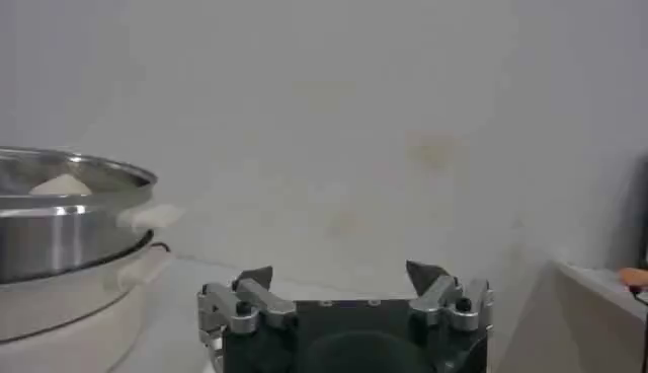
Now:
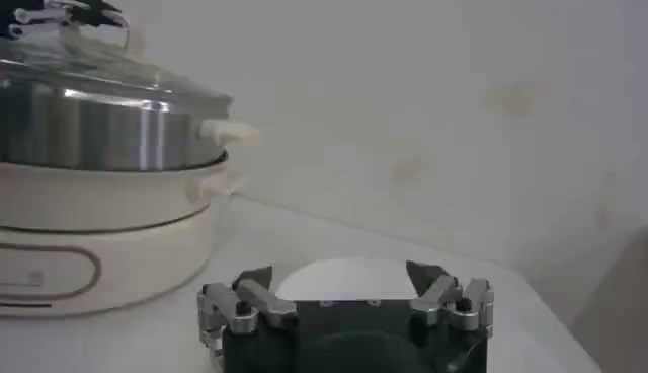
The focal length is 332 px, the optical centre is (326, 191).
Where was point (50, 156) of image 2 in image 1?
out of view
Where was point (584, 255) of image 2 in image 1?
[506, 293]
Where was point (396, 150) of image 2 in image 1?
[330, 206]
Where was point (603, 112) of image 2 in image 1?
[505, 166]
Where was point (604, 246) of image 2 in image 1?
[521, 283]
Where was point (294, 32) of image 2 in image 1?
[228, 100]
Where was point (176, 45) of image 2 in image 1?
[111, 111]
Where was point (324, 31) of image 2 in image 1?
[257, 99]
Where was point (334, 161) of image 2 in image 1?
[273, 219]
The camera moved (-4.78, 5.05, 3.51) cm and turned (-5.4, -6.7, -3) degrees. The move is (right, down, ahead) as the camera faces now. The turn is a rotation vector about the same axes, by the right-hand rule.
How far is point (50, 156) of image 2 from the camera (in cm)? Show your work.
Match in image 1: out of view, so can't triangulate
Depth ≈ 25.2 cm
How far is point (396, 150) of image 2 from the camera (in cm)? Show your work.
Match in image 1: (330, 206)
Lens distortion: small
Without the rotation = (330, 206) rotated by (5.4, 6.7, 3) degrees = (369, 176)
Shift in x = 369 - 396 = -27 px
Pixels from centre = 369 - 326 = 43 px
Depth = (focal length × move right - pixels from centre × move ahead) / shift = (332 × (-4.78) - 43 × 3.51) / (-27) = (-1586.96 - 150.93) / (-27) = -1737.89 / (-27) = 64.4 cm
